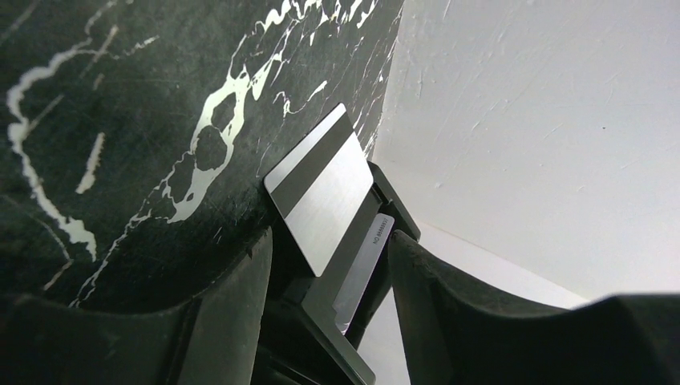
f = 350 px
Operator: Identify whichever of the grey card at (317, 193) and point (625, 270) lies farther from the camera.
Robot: point (625, 270)
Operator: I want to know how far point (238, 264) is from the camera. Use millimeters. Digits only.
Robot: 103
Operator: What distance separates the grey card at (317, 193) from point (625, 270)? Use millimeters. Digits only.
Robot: 504
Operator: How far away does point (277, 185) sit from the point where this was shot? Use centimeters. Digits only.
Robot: 14.2
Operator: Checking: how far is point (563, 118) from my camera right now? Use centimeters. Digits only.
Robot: 28.1
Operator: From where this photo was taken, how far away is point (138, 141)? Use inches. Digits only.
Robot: 2.6
